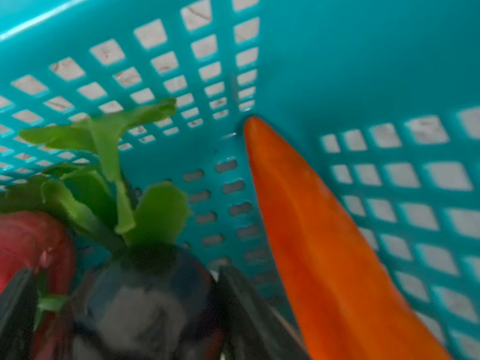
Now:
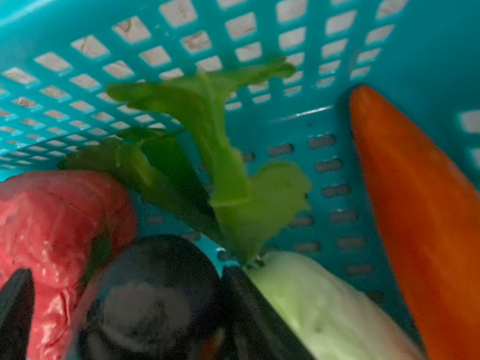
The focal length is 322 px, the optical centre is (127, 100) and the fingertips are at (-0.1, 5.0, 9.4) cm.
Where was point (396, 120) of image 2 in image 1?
[276, 145]
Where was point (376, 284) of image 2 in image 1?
[275, 289]
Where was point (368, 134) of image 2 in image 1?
[257, 157]
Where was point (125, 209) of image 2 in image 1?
[63, 245]
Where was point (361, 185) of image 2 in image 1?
[256, 202]
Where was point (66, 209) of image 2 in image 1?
out of view
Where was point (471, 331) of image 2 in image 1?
[332, 321]
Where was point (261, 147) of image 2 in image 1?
[177, 174]
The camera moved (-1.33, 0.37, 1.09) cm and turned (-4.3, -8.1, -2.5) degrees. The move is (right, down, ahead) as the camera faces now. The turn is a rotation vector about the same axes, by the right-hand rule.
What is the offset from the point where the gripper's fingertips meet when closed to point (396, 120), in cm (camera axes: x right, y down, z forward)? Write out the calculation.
Match in image 1: (276, 145)
Lens distortion: small
Without the rotation = (276, 145) rotated by (4.3, 8.1, 2.5) degrees = (332, 131)
Parallax in x = 332 - 396 = -64 px
Pixels from centre = 332 - 127 = 205 px
Depth = (focal length * move right - pixels from centre * move ahead) / parallax = (322 * (-1.33) - 205 * 1.09) / (-64) = (-428.26 - 223.45) / (-64) = -651.71 / (-64) = 10.2 cm
Right of the camera = (x - centre x) * depth / focal length = (396 - 127) * 10.2 / 322 = 8.5 cm
Down from the camera = (y - centre y) * depth / focal length = (120 - 100) * 10.2 / 322 = 0.6 cm
Offset = (right, down, depth) - fingertips = (8.5, 0.6, 10.2) - (-0.1, 5.0, 9.4) = (8.6, -4.4, 0.8) cm
Between the fingers? no
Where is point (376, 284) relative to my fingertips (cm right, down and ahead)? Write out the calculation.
Match in image 1: (275, 289)
Lens distortion: small
Without the rotation = (275, 289) rotated by (4.3, 8.1, 2.5) degrees = (318, 278)
Parallax in x = 318 - 376 = -58 px
Pixels from centre = 318 - 127 = 191 px
Depth = (focal length * move right - pixels from centre * move ahead) / parallax = (322 * (-1.33) - 191 * 1.09) / (-58) = (-428.26 - 208.19) / (-58) = -636.45 / (-58) = 11.0 cm
Right of the camera ~ 8.5 cm
Down from the camera ~ 5.9 cm
Offset = (right, down, depth) - fingertips = (8.5, 5.9, 11.0) - (-0.1, 5.0, 9.4) = (8.6, 0.9, 1.6) cm
Between the fingers? no
